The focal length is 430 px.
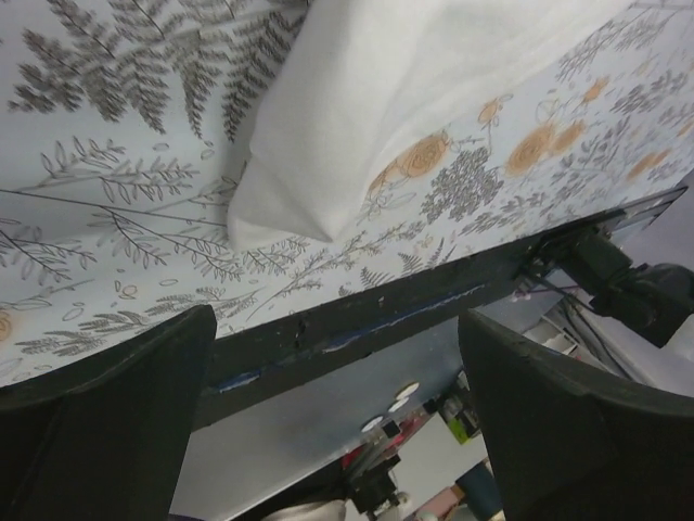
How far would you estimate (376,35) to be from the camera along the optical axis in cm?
12.0

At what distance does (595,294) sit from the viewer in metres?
0.490

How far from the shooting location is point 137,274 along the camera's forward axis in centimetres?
17.9

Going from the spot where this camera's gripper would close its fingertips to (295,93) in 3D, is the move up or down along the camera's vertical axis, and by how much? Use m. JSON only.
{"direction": "up", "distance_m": 0.070}

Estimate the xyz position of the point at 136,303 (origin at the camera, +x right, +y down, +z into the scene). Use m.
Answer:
(-0.092, 0.018, 0.191)

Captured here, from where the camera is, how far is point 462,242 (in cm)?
34.2

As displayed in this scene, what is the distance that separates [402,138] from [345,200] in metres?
0.055

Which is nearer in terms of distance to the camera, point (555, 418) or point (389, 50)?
point (555, 418)

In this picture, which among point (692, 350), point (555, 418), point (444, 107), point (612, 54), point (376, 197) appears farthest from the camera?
point (692, 350)

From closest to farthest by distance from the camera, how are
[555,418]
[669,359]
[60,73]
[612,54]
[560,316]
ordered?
[555,418], [60,73], [612,54], [669,359], [560,316]

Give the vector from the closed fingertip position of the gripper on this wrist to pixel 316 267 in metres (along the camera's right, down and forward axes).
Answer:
(-0.012, -0.016, 0.102)

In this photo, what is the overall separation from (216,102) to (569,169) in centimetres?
31.6

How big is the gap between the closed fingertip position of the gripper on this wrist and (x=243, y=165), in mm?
69

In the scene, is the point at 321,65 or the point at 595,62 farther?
the point at 595,62

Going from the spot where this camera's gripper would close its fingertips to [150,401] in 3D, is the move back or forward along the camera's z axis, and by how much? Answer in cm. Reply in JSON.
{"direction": "back", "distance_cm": 5.1}

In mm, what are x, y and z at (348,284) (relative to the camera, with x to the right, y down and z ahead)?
(7, 14, 289)

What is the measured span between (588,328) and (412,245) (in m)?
0.675

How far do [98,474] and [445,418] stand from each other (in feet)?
2.902

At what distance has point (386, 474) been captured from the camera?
1.021 meters

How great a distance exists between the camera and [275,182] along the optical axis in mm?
149

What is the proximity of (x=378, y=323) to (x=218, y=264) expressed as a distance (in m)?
0.208

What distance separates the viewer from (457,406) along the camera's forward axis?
0.830m

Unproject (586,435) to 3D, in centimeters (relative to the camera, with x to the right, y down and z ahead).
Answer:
(4.2, 2.9, 7.1)

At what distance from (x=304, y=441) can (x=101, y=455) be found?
51.2 cm

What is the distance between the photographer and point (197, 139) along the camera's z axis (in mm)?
148

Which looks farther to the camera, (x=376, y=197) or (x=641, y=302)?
(x=641, y=302)

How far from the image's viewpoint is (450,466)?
80.86 inches
